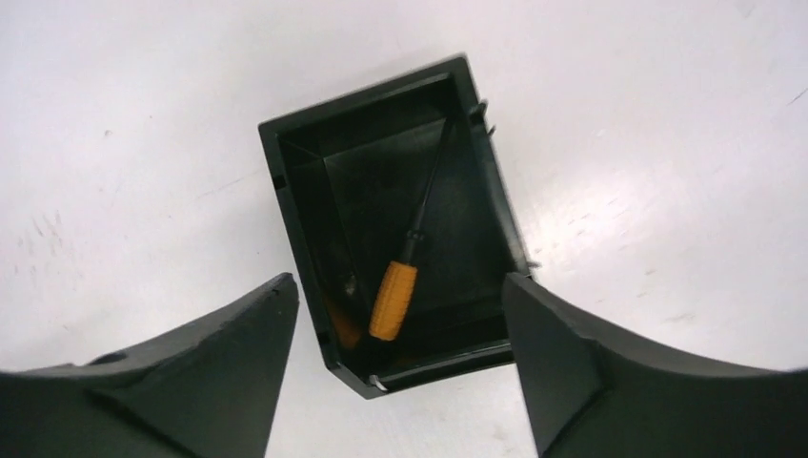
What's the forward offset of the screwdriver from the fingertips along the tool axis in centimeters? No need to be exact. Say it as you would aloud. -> Six centimetres
